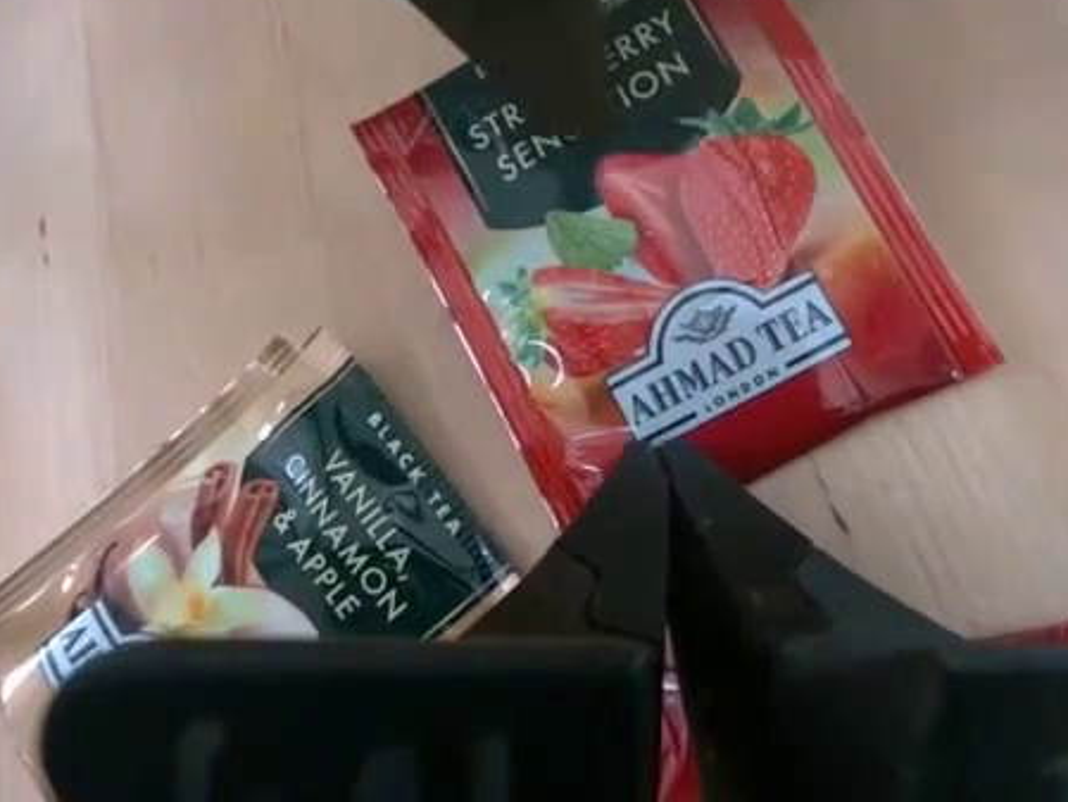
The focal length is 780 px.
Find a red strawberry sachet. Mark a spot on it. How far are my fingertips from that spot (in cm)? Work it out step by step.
Where the fingertips would meet: pixel (657, 503), depth ≈ 10.9 cm
Red strawberry sachet: pixel (698, 291), depth ≈ 10.1 cm
Ahead = object depth - fingertip depth = 10.1 - 10.9 = -0.8 cm
Right of the fingertips ≈ 0.5 cm
Down from the fingertips ≈ -2.9 cm
Distance = sqrt(ahead^2 + right^2 + down^2) = sqrt((-0.8)^2 + 0.5^2 + (-2.9)^2) = 3.0 cm
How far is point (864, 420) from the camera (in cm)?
9.4
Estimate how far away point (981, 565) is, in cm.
8.8
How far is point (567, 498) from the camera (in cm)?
10.0
